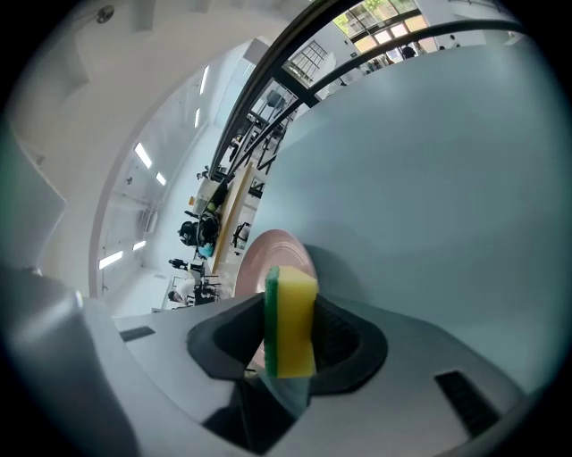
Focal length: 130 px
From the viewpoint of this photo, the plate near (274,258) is 27.8 cm away.
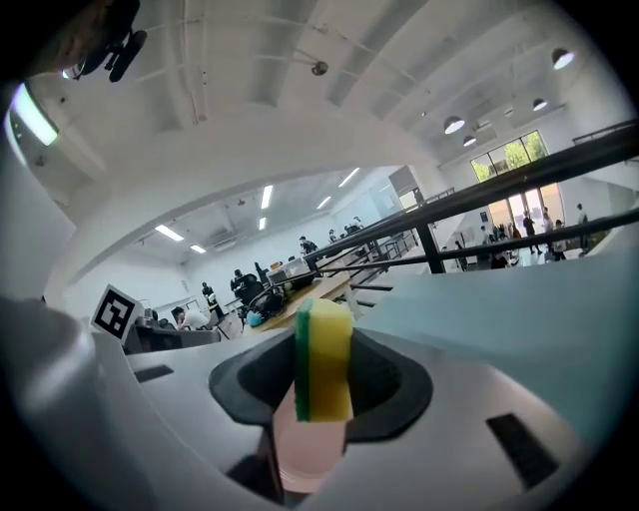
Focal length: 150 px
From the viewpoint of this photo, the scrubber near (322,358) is 8.0 cm away.
